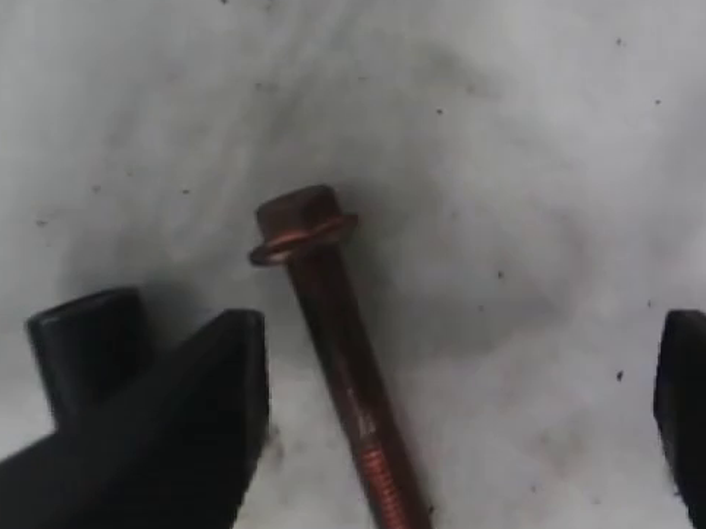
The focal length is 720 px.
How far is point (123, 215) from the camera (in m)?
0.136
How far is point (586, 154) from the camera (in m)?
0.147
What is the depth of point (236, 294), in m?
0.139
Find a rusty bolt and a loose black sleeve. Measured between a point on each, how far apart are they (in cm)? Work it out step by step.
Rusty bolt: at (336, 361), depth ≈ 13.3 cm
Loose black sleeve: at (85, 339), depth ≈ 12.0 cm
Difference in the image plane ≈ 4.0 cm
Depth difference = 13.3 - 12.0 = 1.3 cm
Distance = √(difference in the image plane² + depth difference²) = √(4.0² + 1.3²) = 4.2 cm
